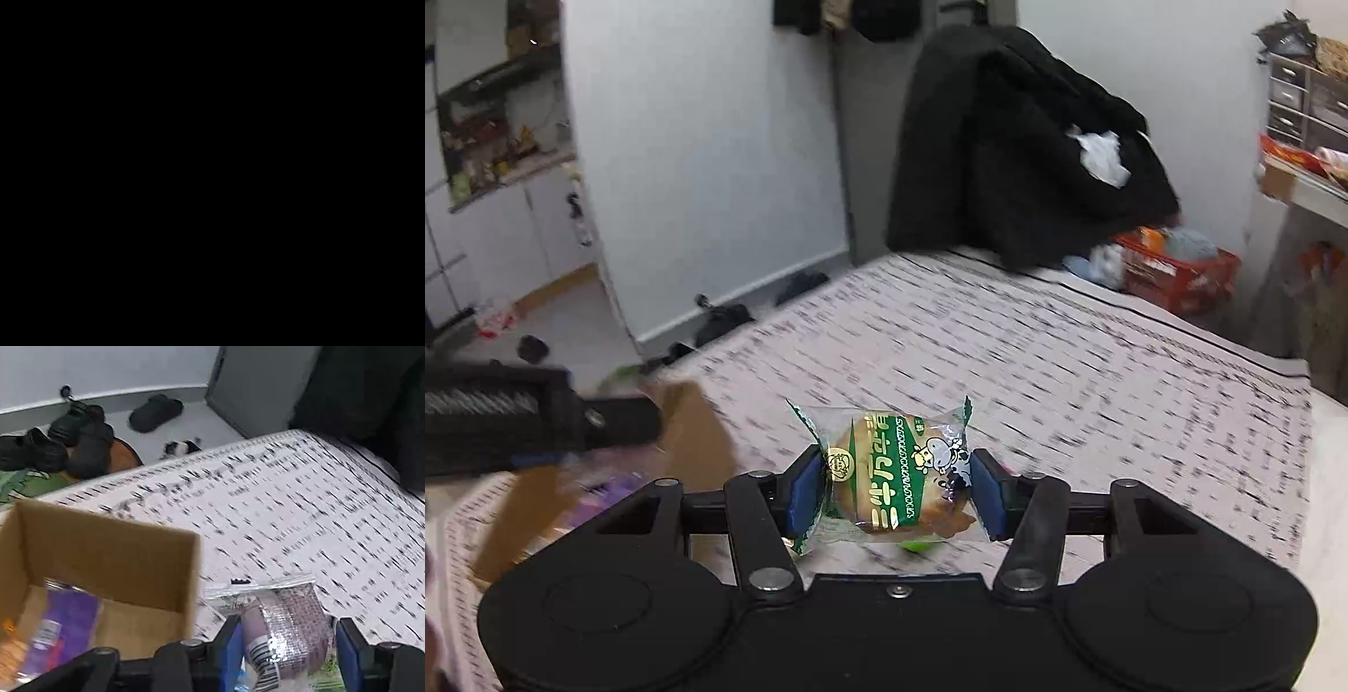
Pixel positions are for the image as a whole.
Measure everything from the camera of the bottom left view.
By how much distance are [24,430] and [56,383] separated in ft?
0.610

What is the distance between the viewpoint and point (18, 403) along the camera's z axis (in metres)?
1.191

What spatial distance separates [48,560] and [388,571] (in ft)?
1.184

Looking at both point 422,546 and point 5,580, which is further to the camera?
point 422,546

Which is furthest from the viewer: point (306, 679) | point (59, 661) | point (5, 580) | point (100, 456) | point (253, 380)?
point (253, 380)

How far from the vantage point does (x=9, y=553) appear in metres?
0.275

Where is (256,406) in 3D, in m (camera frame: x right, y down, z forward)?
(0.158, -0.421, 1.460)

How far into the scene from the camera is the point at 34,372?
1.152 metres

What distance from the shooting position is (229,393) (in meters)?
1.574

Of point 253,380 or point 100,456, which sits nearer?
point 100,456

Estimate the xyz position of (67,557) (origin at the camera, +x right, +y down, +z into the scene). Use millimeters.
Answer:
(-116, 29, 304)

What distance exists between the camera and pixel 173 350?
142.0 cm

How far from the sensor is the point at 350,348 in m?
0.572

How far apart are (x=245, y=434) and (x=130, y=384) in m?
0.485

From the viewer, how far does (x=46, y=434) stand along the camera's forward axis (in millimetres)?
1222

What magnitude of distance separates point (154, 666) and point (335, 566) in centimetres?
36.1

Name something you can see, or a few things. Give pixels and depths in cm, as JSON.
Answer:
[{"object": "open cardboard box", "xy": [91, 549], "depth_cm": 29.7}, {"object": "purple packet", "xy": [66, 621], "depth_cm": 26.8}, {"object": "patterned bed", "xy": [349, 516], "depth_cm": 49.0}]

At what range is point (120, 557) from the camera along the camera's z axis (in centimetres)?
30.0
